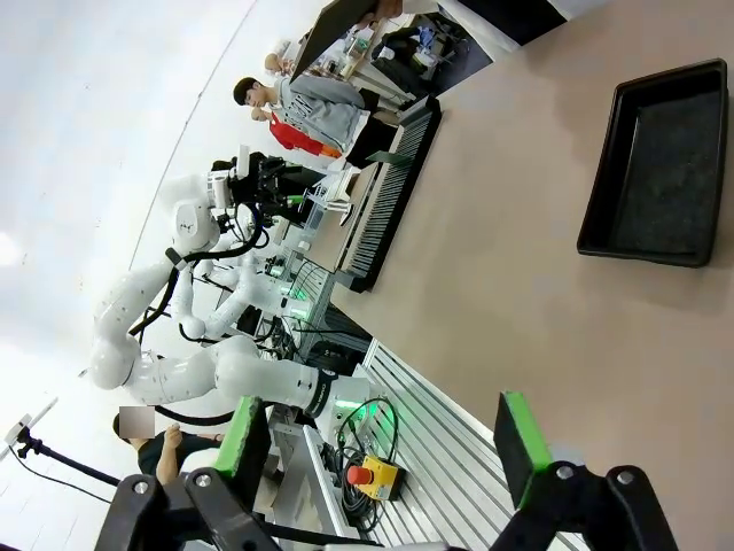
**Say which is nearer to the lens: the spot at pixel (567, 70) or the spot at pixel (614, 304).**
the spot at pixel (614, 304)

**Is the camera more than 570 centimeters away from the spot at pixel (307, 258)? (yes/no)**
no

**What's the distance between the spot at pixel (307, 258) and the spot at pixel (539, 409)? Round it.**
246 centimeters

**which of the spot at pixel (76, 80) and the spot at pixel (539, 409) does the camera see from farther away**
the spot at pixel (76, 80)

